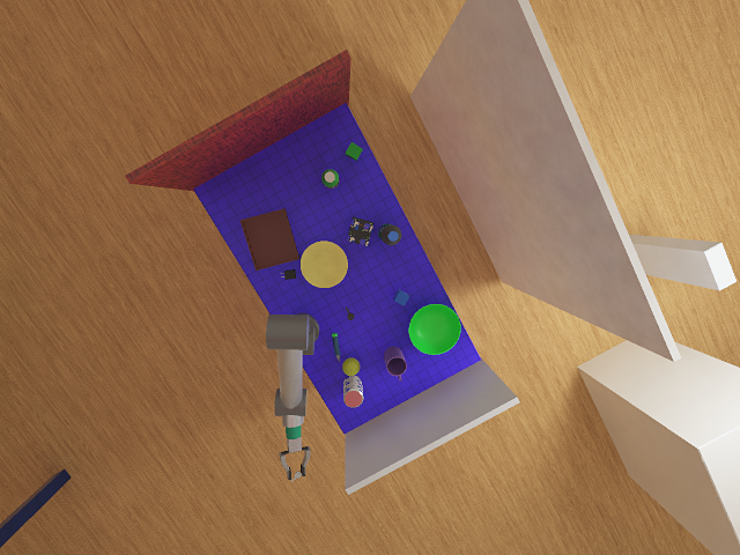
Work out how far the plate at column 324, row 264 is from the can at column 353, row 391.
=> 1.4 ft
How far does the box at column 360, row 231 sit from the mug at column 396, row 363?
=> Just about 1.6 ft.
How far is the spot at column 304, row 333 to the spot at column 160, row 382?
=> approx 4.9 ft
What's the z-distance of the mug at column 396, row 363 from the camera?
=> 4.9 ft or so.
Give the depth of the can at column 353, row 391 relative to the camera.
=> Looks like 4.5 ft.
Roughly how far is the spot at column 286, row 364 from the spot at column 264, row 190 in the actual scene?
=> 1.9 ft
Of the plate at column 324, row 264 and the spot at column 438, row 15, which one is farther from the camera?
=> The spot at column 438, row 15 is further away.
